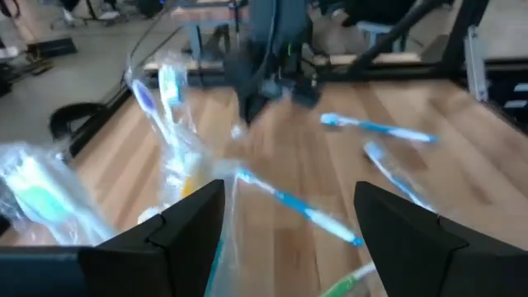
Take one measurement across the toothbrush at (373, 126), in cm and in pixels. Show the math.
Physical span ≈ 19.0 cm
Endpoints: (321, 117), (437, 138)
Apparent span = sqrt((437 - 321)^2 + (138 - 117)^2) = 118 px
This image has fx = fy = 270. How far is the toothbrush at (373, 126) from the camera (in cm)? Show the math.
Depth = focal length * physical span / apparent span = 270 * 19.0 / 118 = 43.5 cm
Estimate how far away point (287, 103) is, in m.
0.550
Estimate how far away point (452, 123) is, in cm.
46.4
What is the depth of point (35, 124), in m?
2.152
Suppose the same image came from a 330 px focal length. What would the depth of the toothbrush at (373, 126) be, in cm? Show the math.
Depth = focal length * physical span / apparent span = 330 * 19.0 / 118 = 53.1 cm
